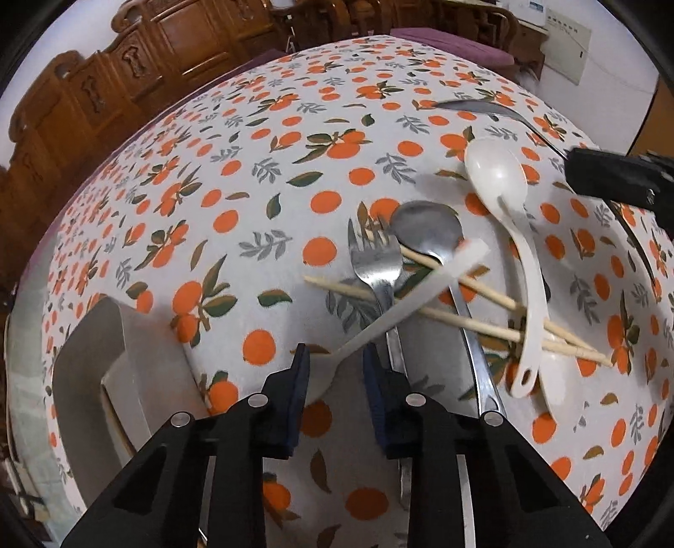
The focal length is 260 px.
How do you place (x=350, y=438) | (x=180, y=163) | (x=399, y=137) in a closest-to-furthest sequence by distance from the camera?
(x=350, y=438) → (x=399, y=137) → (x=180, y=163)

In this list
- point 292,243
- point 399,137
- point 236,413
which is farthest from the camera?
point 399,137

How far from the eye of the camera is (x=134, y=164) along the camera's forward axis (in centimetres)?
28.3

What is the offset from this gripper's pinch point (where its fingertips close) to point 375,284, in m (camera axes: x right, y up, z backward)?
(0.020, 0.036, 0.000)

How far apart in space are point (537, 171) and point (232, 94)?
42.5cm

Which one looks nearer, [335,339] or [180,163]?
[335,339]

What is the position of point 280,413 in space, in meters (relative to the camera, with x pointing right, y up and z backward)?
(-0.018, -0.040, -0.074)

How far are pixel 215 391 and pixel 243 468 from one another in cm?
9.9

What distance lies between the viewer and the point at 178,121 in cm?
30.9

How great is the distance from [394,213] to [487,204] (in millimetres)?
63

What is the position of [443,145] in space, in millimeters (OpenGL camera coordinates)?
(91, 121, -184)

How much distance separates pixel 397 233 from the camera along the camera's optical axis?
14.8cm

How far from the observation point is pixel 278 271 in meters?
0.157

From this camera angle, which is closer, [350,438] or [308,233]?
[350,438]

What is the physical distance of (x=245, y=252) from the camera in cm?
16.7

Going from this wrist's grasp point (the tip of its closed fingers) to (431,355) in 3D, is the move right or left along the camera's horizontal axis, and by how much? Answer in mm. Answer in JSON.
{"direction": "right", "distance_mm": 49}

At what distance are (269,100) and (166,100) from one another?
2.861ft

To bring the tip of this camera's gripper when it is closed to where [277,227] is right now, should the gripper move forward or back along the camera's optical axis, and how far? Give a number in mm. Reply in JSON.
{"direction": "forward", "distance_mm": 40}

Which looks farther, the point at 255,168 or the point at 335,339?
the point at 255,168

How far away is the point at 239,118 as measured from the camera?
0.839 ft

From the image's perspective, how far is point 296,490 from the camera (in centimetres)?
10.5

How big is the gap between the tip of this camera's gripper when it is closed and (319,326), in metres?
0.019

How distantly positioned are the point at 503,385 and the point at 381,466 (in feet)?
0.251

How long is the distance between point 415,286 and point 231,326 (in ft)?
0.363

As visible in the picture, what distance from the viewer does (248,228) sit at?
175 millimetres

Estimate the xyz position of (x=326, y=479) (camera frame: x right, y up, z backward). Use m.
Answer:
(-0.005, -0.099, -0.106)

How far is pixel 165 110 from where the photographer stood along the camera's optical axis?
66.4 centimetres
